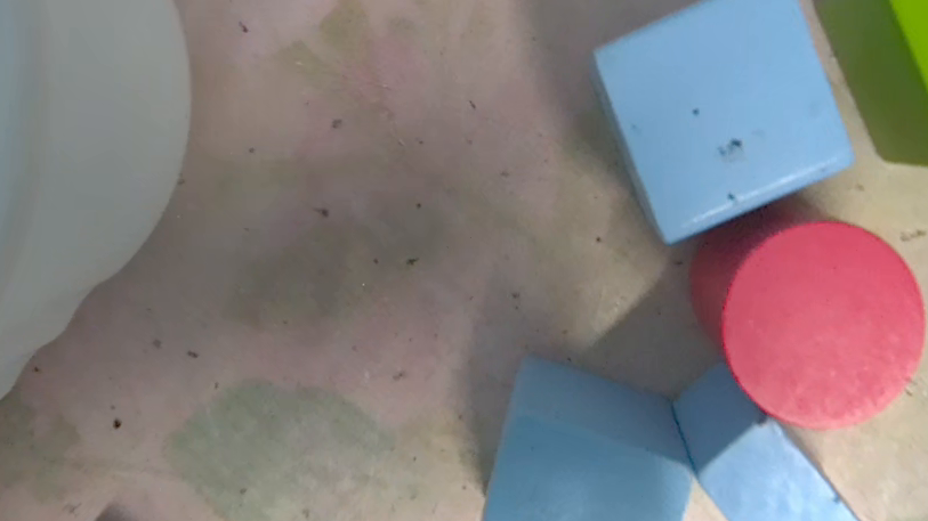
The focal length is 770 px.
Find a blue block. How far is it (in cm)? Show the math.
Position in the image: (716, 91)
Opposite edges: (622, 149), (821, 65)
Apparent span = √((821 − 622)² + (149 − 65)²) = 216 px
Real span ≈ 3.1 cm
Distance = focal length × real span / apparent span = 770 × 3.1 / 216 = 11.1 cm
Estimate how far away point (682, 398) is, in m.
0.139
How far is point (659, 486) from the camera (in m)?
0.119
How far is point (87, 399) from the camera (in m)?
0.149
